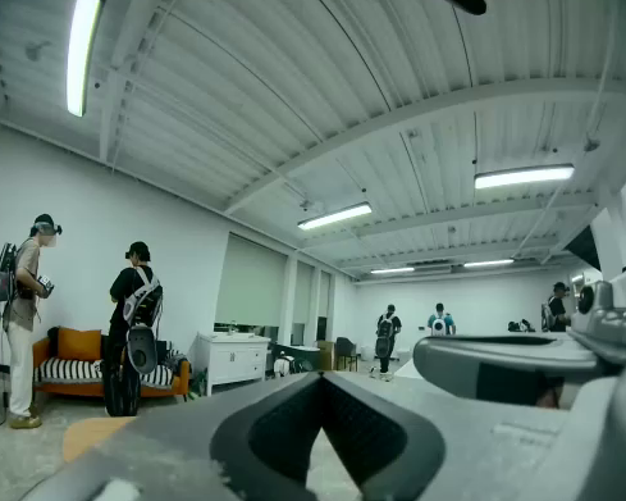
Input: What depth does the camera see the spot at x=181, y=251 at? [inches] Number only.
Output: 94
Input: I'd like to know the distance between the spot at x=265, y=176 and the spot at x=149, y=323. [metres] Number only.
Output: 2.04
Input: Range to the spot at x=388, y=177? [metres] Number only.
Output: 2.17
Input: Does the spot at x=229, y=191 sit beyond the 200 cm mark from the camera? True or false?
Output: true
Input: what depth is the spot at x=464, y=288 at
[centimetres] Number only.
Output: 400
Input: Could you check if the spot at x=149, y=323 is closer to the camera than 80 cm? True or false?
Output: false
